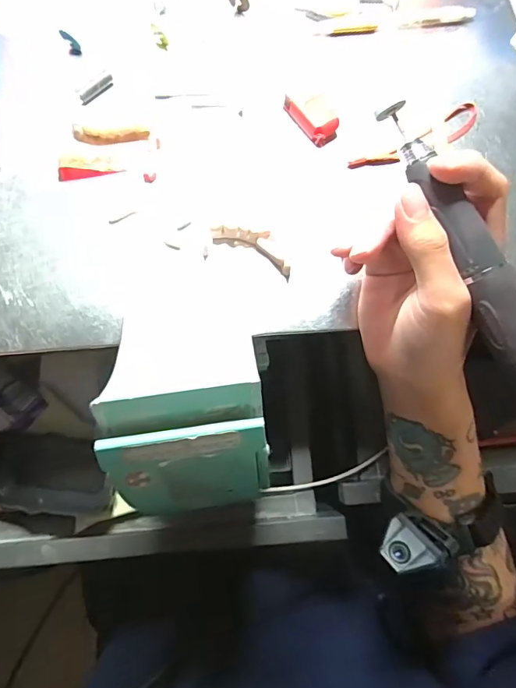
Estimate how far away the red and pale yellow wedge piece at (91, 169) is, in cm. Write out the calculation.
Opposite edges: (57, 174), (125, 168)
True size ~ 4.7 cm
Apparent size = sqrt((125 - 57)**2 + (174 - 168)**2) = 68 px
Focal length ~ 440 px
Distance = focal length * true size / apparent size = 440 * 4.7 / 68 = 30.4 cm
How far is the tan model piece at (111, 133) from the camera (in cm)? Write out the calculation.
Opposite edges: (72, 134), (150, 134)
True size ~ 5.6 cm
Apparent size = 150 - 72 = 78 px
Distance = focal length * true size / apparent size = 440 * 5.6 / 78 = 31.6 cm
